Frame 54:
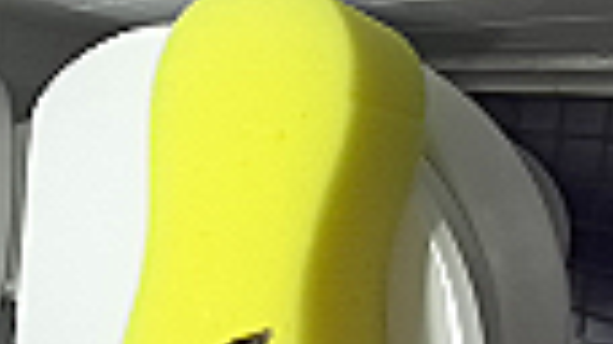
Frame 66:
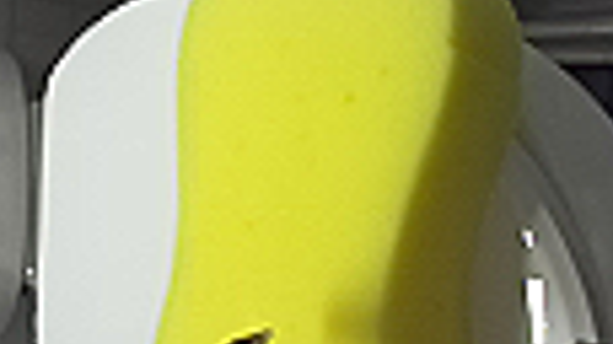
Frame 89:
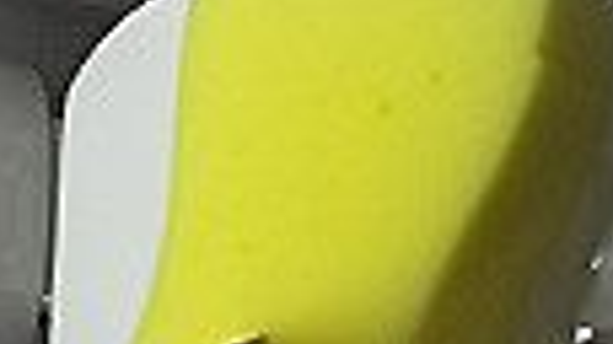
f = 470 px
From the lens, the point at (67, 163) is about 38.6 centimetres away.
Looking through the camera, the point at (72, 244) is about 38.2 centimetres away.
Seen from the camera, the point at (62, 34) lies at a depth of 63.3 centimetres.
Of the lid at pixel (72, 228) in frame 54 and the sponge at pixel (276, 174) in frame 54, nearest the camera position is the sponge.
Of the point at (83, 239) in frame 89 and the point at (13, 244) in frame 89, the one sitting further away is the point at (13, 244) in frame 89.
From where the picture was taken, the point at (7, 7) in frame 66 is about 62.4 centimetres away.
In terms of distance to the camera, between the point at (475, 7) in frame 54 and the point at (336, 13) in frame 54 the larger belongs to the point at (475, 7) in frame 54.
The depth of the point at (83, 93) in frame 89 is 37.3 centimetres.
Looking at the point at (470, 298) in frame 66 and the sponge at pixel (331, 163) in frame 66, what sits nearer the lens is the sponge at pixel (331, 163) in frame 66.
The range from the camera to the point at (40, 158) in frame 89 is 46.7 centimetres.
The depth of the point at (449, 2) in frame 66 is 11.4 centimetres.
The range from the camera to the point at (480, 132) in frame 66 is 13.5 centimetres.
